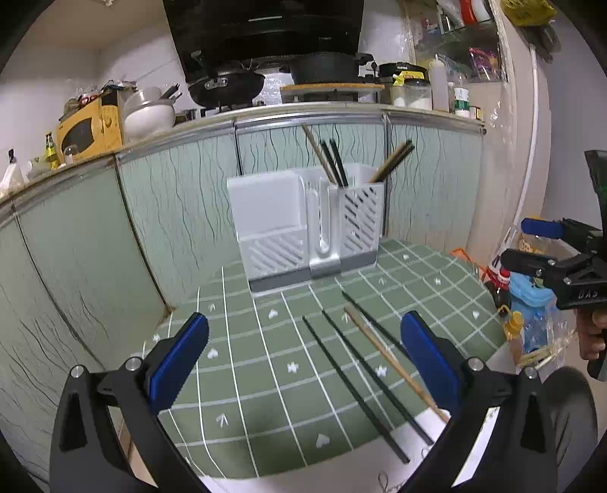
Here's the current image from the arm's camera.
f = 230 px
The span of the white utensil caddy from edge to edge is 0.24 metres.
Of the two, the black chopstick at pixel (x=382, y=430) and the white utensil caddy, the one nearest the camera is the black chopstick.
